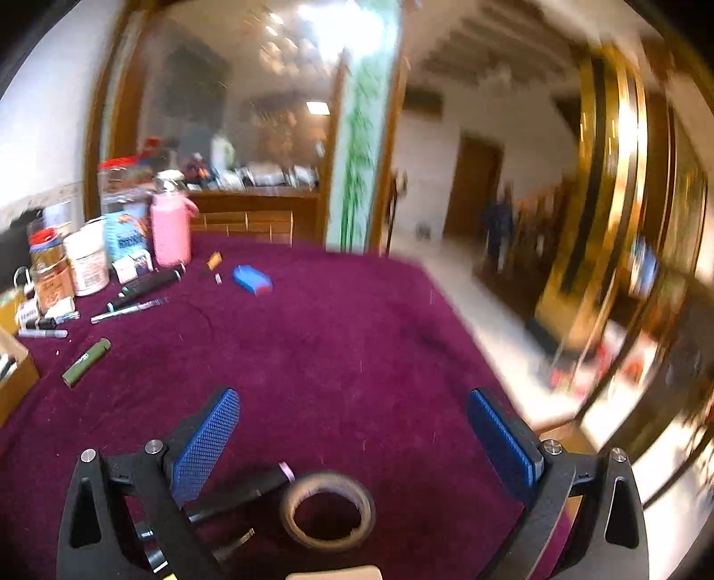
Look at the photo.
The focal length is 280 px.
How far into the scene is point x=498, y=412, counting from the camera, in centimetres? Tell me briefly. It's 8.2 cm away.
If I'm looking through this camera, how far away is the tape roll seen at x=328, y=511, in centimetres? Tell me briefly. Roughly 14.3 cm.
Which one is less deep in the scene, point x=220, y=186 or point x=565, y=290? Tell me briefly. Should be point x=220, y=186.
